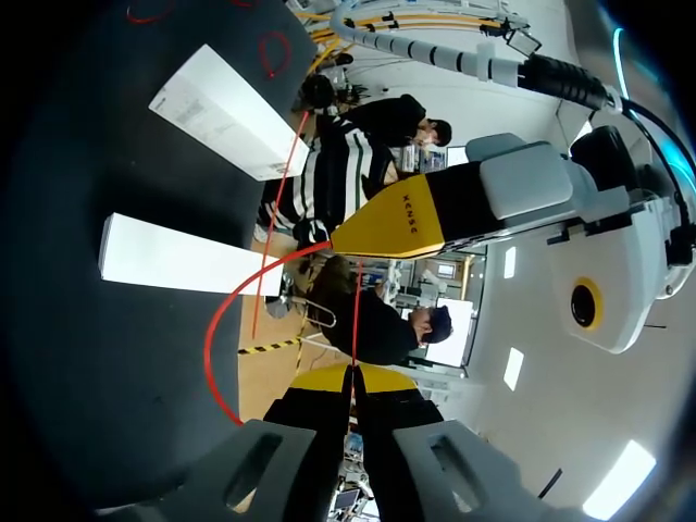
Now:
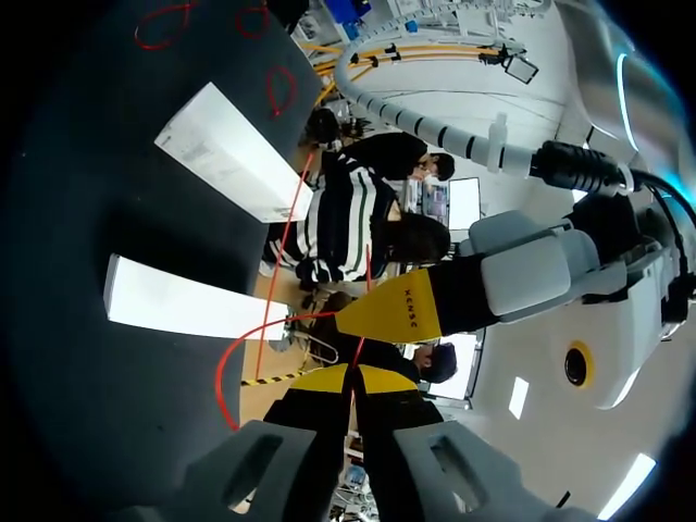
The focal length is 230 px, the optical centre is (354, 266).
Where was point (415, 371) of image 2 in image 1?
[413, 336]
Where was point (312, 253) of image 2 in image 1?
[309, 215]
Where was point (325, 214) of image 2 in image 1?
[321, 174]
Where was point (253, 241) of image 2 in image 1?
[248, 202]
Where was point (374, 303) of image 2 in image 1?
[371, 214]
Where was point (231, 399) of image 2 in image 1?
[228, 363]
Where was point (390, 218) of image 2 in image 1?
[387, 180]
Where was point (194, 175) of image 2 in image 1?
[188, 136]
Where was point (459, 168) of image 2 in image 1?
[455, 135]
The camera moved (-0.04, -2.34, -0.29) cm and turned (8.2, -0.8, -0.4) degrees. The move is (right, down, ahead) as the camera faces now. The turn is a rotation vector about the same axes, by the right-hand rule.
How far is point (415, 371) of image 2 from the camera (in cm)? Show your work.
In image 1: (413, 336)
Lens distortion: too large to triangulate
Estimated depth: about 107.7 cm
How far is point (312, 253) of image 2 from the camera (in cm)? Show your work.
In image 1: (309, 215)
Lens distortion: small
With the camera's turn undone = (309, 215) rotated by (-8.2, 0.8, 0.4) degrees = (313, 248)
Parallax in y = 248 - 253 = -5 px, too small to triangulate
Estimated depth: about 82.1 cm
